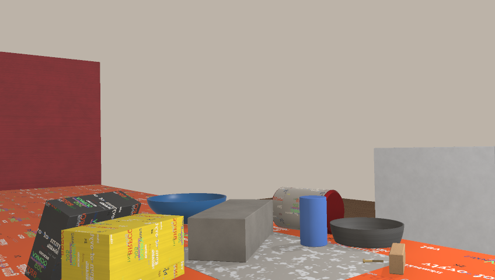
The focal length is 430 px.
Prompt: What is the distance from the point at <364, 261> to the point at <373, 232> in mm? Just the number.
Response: 80

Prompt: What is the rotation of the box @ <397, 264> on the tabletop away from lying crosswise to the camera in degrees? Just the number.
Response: 68

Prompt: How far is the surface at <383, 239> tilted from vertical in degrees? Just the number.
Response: 15

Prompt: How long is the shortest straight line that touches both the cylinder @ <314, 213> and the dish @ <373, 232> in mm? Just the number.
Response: 9

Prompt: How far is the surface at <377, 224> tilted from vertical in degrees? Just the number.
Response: 11

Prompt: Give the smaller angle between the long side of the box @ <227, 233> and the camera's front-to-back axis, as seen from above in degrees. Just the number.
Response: 13

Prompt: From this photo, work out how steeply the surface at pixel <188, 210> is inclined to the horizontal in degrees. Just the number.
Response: 54

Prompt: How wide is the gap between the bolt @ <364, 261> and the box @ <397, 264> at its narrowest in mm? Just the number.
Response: 10

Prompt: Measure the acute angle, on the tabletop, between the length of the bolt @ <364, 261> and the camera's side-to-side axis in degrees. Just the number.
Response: 7

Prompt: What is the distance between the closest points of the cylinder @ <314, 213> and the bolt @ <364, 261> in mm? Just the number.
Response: 95

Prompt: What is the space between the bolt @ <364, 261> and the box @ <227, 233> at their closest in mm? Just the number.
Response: 144

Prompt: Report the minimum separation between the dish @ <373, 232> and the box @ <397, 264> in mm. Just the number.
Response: 60

